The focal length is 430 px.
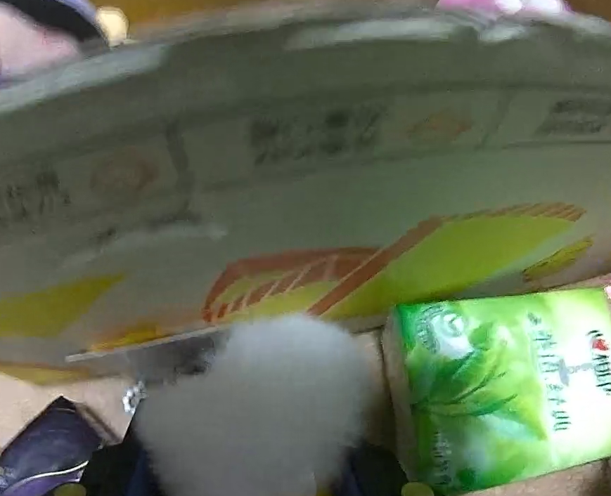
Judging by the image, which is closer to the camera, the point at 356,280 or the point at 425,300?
the point at 356,280

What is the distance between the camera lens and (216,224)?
0.204 feet

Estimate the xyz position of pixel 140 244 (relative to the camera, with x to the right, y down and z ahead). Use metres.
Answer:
(-0.025, -0.001, 0.062)

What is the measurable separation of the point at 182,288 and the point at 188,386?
21 millimetres

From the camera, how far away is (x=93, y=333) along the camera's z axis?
0.090m

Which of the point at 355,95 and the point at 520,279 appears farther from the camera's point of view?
the point at 520,279

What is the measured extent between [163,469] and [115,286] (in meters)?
0.041

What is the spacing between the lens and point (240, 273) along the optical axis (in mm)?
79

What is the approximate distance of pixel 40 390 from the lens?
12.4 cm

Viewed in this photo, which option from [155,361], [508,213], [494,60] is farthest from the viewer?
[155,361]

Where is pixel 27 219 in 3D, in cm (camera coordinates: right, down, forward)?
(-3.6, -0.5, 4.8)

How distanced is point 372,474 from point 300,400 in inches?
0.87

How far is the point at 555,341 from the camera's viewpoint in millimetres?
105

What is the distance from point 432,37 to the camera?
0.123 ft

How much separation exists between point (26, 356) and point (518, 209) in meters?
0.121

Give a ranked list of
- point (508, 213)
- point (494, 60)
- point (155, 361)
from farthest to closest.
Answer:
1. point (155, 361)
2. point (508, 213)
3. point (494, 60)

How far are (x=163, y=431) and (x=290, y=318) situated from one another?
3.7cm

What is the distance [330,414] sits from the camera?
0.280 ft

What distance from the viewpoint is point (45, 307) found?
72 millimetres

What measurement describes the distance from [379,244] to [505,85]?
0.132ft

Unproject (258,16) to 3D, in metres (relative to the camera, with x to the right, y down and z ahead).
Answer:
(-0.003, -0.021, 0.035)

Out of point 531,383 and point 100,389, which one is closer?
point 531,383

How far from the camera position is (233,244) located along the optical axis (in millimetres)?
68
